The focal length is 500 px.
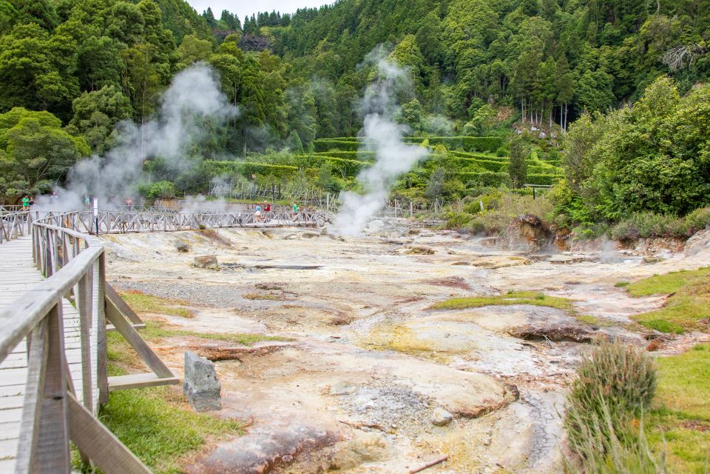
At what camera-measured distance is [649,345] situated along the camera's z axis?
30.0 ft

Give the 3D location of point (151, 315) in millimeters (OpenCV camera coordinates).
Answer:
(-4176, 1599, 10297)

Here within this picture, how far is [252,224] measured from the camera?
37.8 meters

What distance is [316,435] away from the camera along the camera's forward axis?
5.26 metres

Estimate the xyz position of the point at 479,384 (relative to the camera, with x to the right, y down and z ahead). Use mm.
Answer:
(1801, 2122, 7262)

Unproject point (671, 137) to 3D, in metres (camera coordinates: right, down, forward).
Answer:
(14.71, -4.63, 23.38)

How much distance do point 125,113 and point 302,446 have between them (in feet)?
144

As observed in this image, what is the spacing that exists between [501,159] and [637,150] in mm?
45240

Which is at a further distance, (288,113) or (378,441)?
(288,113)

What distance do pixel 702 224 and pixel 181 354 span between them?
21333mm

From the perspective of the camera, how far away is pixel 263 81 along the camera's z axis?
62500mm

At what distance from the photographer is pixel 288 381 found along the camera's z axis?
6828 millimetres

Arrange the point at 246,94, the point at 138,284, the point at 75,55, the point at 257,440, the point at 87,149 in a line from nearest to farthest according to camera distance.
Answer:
the point at 257,440
the point at 138,284
the point at 87,149
the point at 75,55
the point at 246,94

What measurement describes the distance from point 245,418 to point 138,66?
162 ft

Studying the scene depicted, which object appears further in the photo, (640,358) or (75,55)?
(75,55)

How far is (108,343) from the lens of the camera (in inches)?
274

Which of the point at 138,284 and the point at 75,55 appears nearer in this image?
the point at 138,284

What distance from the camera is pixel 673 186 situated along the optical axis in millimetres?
22938

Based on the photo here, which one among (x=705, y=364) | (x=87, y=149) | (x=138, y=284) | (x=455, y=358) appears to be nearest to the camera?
(x=705, y=364)

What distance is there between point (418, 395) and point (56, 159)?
1292 inches

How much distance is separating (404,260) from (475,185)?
3349 centimetres

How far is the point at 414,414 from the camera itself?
20.3ft

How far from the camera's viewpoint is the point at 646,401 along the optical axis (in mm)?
5766
